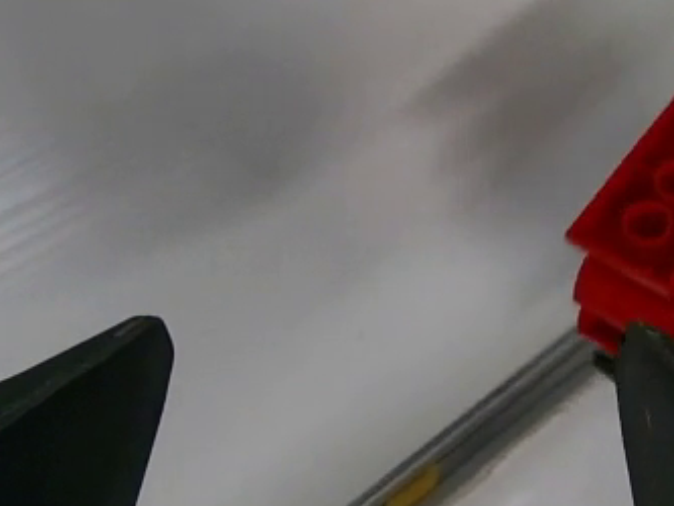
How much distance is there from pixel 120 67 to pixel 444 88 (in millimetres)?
122

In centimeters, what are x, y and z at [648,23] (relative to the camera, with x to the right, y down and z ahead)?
(14.0, -10.3, 34.5)

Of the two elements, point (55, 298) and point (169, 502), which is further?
point (169, 502)

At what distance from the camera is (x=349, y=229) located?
302mm

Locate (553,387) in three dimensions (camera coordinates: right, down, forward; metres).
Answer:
(0.119, 0.074, 0.427)

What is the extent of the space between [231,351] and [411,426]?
0.116 m

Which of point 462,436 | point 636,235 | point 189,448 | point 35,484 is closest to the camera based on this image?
point 35,484

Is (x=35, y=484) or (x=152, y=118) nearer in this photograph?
(x=35, y=484)

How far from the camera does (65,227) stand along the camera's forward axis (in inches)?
9.55

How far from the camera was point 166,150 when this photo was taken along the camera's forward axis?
24.9 centimetres

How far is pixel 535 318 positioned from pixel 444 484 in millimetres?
99

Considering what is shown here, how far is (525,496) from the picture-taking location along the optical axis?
0.448 metres

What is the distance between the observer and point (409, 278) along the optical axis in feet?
1.085

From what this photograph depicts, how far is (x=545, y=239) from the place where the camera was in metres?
0.369

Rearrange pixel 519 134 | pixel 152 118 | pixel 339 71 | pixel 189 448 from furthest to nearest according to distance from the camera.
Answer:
pixel 519 134
pixel 189 448
pixel 339 71
pixel 152 118

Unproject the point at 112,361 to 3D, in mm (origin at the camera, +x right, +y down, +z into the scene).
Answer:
(-35, 17, 129)

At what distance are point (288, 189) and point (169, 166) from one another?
0.045 m

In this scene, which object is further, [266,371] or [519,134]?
[519,134]

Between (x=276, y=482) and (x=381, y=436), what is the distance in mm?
54

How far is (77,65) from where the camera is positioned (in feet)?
0.737

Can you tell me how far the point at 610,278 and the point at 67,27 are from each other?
16.2 centimetres

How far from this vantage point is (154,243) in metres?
0.261

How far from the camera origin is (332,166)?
0.285 metres
